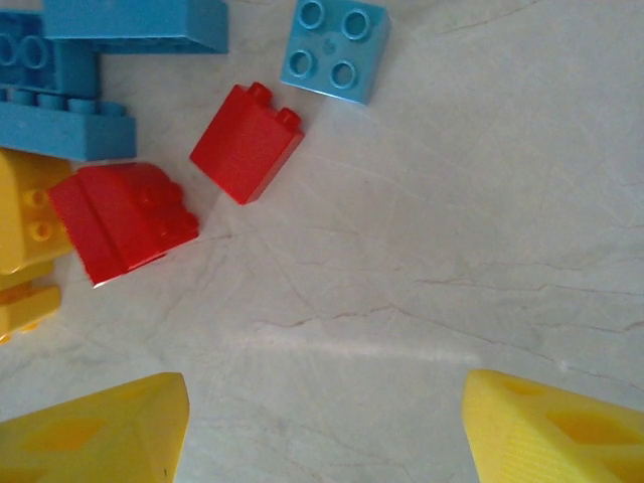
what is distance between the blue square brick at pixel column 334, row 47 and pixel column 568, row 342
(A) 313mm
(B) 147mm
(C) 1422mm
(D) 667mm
(B)

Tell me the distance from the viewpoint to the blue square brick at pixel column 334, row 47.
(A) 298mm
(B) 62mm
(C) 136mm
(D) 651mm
(C)

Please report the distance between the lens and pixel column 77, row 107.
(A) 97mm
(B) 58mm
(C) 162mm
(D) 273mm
(C)

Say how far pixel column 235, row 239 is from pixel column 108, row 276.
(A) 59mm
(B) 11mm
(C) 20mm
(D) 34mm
(A)

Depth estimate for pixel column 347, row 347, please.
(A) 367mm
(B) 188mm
(B)

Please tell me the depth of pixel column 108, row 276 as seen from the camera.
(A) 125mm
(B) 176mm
(B)

